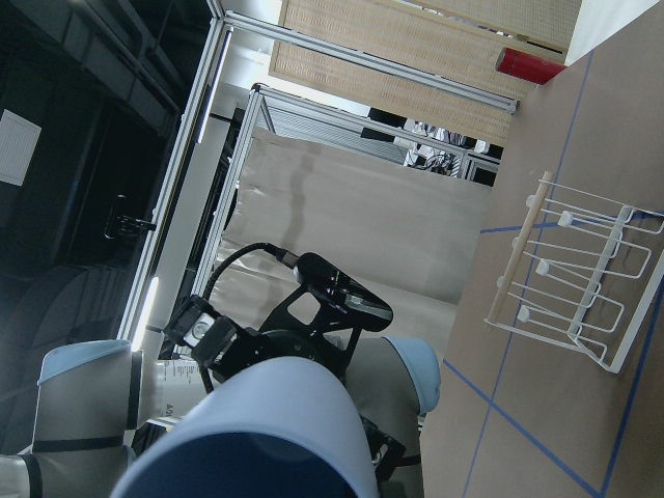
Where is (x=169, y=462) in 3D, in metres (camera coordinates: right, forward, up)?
(-0.046, 0.137, -0.061)

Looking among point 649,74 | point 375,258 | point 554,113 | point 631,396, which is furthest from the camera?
point 375,258

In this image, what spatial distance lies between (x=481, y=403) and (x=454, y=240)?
3.280 feet

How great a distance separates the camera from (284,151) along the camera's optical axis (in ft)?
6.564

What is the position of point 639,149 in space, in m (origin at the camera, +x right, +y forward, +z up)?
(0.495, 0.767, 0.158)

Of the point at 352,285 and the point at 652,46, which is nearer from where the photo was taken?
the point at 352,285

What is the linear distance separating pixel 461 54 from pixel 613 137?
1092mm

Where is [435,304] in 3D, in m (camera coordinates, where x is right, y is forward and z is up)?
(0.424, 1.953, -0.227)

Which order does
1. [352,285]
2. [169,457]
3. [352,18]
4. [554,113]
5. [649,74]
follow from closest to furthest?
[169,457] → [352,285] → [649,74] → [554,113] → [352,18]

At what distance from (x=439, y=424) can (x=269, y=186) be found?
1151 millimetres

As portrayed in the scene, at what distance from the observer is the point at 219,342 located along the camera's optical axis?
321mm

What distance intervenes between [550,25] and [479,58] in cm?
29.9

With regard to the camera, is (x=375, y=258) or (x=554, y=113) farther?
(x=375, y=258)

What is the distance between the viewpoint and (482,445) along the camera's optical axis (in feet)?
3.331

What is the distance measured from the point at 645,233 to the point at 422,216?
1308mm

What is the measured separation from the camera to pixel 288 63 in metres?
1.859

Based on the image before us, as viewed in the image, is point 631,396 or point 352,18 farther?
point 352,18

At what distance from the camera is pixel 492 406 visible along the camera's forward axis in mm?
1024

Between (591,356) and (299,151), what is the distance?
149.9cm

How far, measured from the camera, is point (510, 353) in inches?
39.69

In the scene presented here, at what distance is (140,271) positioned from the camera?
1.374m

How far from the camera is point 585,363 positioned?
745 mm

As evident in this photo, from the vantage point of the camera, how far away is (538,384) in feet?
2.841
